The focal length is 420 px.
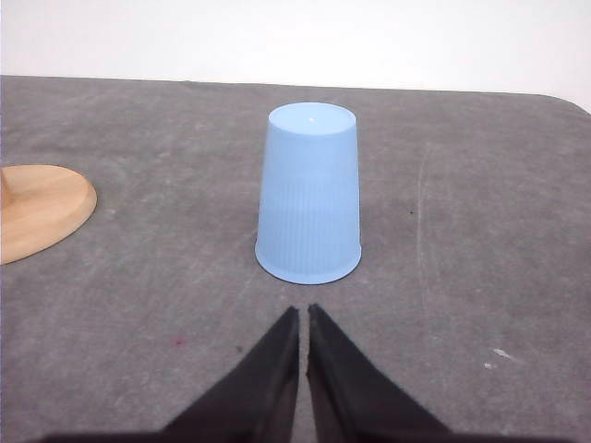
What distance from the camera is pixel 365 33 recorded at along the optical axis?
0.641m

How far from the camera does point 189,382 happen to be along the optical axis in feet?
0.751

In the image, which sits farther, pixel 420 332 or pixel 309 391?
pixel 420 332

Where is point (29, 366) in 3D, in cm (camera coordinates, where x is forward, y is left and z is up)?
(23.4, 15.4, -8.2)

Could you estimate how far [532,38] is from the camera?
632 millimetres

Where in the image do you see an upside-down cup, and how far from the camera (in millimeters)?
[309, 193], 263 millimeters

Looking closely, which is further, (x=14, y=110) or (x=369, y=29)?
(x=369, y=29)

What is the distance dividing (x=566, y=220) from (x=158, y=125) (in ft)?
1.520

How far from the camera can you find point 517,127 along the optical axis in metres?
0.558

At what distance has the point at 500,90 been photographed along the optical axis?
67.8 centimetres

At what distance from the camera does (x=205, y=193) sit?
1.305 feet

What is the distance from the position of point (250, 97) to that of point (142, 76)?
201 mm

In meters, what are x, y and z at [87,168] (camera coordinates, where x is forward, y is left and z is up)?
(0.432, 0.222, 0.053)

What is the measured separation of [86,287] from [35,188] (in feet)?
0.473

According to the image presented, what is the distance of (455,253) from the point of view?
330 mm

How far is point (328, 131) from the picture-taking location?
25.0cm

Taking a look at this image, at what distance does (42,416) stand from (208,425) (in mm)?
194

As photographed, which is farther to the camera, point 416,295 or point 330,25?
point 330,25
